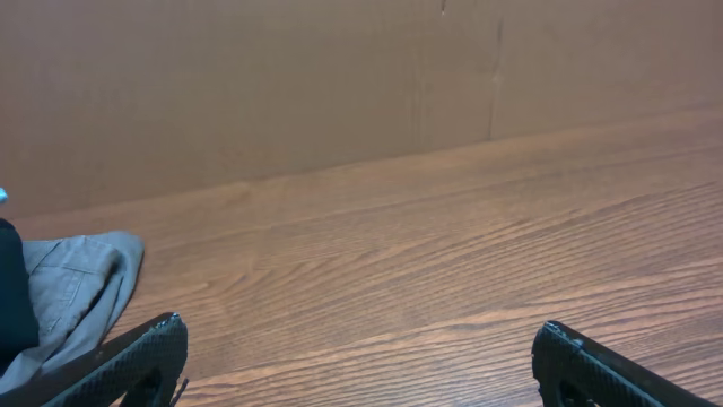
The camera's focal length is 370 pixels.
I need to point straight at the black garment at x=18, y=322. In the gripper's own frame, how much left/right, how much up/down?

left 251 mm, down 122 mm

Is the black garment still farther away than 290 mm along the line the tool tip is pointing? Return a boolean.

false

